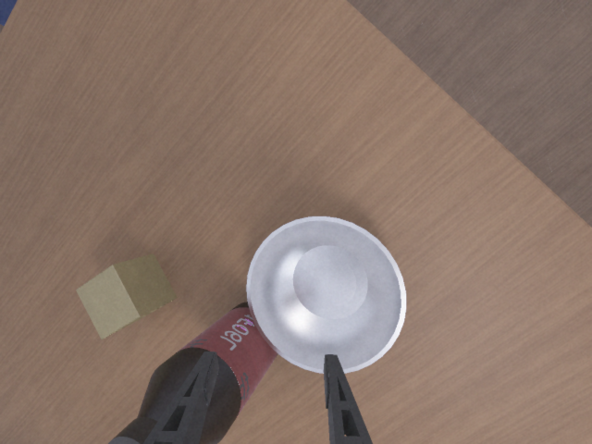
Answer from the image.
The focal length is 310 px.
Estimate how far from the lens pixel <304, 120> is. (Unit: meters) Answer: It's 0.250 m away.
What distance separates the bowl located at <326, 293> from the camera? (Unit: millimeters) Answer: Its depth is about 255 mm.
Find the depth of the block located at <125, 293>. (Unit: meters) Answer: Close to 0.255 m.
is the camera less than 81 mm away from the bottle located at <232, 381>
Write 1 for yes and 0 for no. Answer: 0
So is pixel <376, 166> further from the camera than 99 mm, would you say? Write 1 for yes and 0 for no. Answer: 1
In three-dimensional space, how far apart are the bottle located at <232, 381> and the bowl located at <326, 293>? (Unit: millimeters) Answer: Around 100 mm.
